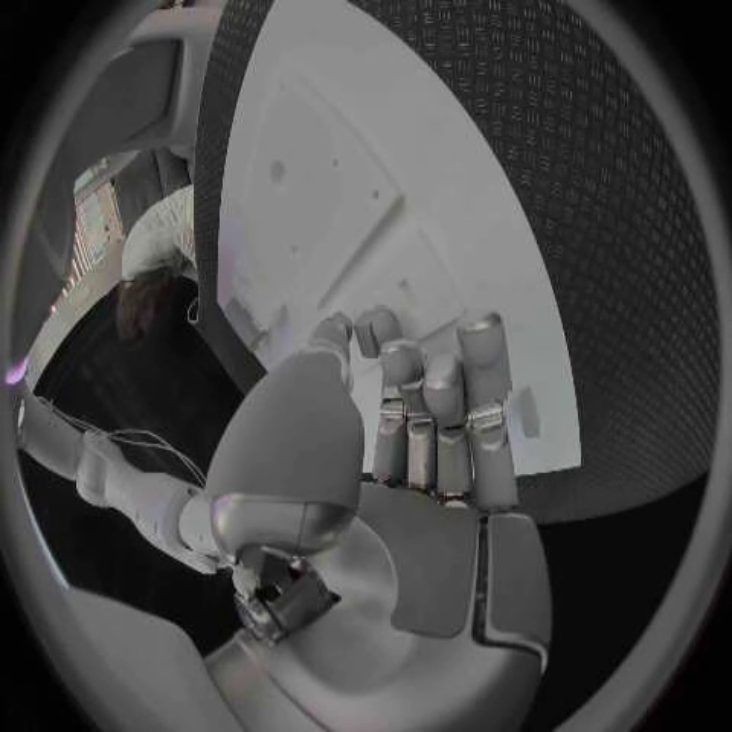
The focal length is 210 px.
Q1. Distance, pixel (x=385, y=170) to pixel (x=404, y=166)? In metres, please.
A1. 0.012m

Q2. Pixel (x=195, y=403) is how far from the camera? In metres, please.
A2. 0.563m

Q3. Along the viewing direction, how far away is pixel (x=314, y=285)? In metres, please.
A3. 0.166m

